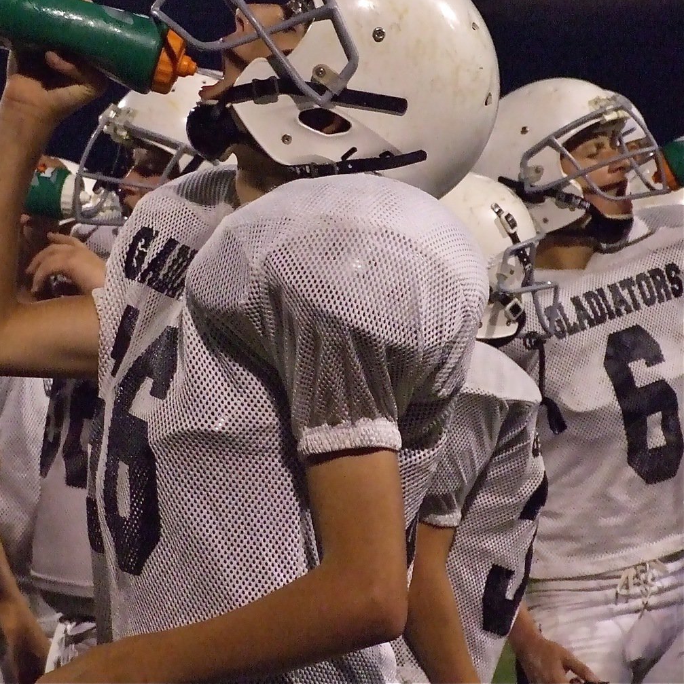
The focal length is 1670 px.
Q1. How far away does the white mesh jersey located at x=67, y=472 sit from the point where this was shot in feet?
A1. Approximately 7.4 feet.

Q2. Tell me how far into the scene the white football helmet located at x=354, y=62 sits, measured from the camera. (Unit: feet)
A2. Approximately 4.9 feet.

